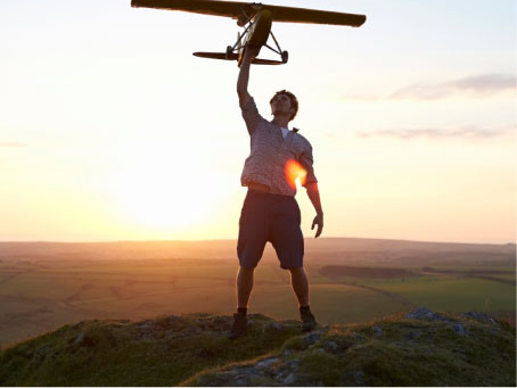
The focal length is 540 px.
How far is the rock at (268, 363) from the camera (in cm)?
614.8
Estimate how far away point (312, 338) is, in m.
6.64
